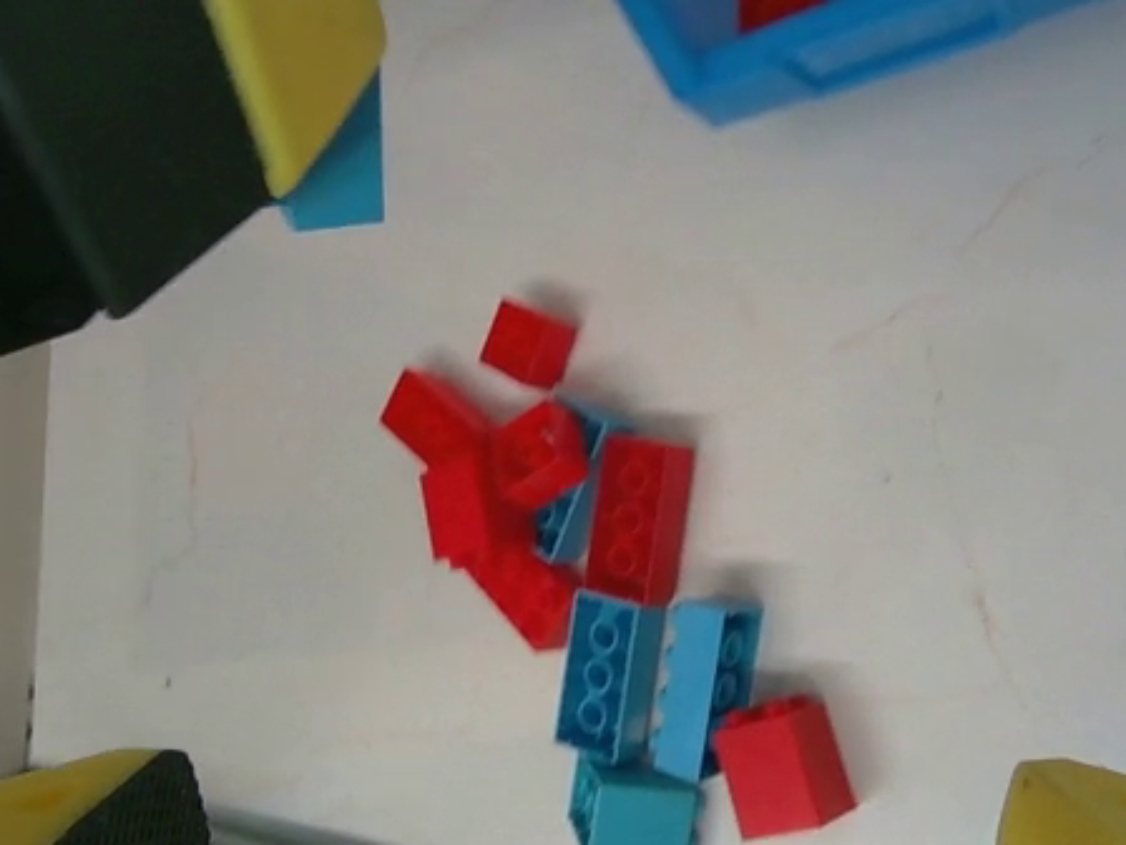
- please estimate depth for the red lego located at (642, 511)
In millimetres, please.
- Approx. 391 millimetres
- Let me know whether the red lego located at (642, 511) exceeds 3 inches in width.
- No
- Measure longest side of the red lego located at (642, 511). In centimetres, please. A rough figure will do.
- Approx. 6 centimetres
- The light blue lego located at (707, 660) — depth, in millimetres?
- Approx. 356 millimetres
